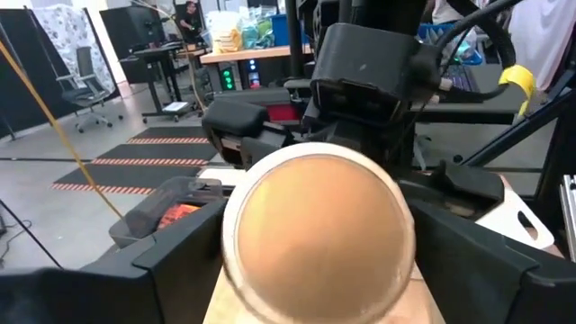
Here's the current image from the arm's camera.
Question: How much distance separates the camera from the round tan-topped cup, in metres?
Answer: around 0.089 metres

